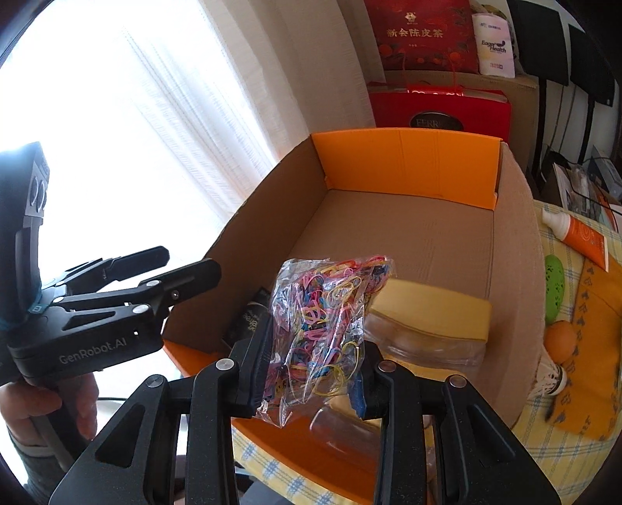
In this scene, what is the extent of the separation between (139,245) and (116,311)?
26.5cm

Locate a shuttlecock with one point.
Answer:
(551, 379)

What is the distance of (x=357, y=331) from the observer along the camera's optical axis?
0.096 m

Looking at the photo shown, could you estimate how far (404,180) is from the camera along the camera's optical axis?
26.2 cm

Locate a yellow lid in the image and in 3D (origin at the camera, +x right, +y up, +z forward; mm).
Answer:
(432, 315), at (80, -36, 133)

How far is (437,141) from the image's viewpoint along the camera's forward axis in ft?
0.653

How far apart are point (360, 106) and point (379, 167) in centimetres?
15.6

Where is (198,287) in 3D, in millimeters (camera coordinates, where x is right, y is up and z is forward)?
(-64, -18, 134)

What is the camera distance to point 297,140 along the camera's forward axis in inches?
10.76

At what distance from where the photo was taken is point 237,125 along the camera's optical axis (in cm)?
23.9

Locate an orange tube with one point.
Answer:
[579, 237]

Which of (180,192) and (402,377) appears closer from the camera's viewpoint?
(402,377)

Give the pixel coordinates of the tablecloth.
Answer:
(560, 248)

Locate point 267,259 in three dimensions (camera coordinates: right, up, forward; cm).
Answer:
(-4.3, -0.2, 27.1)

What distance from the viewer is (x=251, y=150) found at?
0.269 metres

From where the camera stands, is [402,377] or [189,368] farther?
[189,368]

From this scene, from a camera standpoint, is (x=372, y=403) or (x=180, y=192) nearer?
(x=372, y=403)

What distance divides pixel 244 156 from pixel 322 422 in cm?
28.8

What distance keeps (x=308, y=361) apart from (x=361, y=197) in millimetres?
253

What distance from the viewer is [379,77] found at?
0.410m

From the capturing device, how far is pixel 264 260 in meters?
0.269

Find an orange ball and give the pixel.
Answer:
(560, 338)
